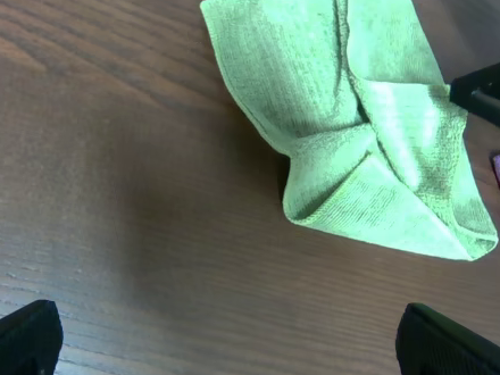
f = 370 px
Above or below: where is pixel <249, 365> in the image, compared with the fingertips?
below
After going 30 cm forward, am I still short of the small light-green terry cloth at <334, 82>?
no
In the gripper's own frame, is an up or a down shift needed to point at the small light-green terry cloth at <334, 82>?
up
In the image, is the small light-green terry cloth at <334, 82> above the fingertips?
yes
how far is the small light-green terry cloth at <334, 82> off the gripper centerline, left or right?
8.5 cm to the right
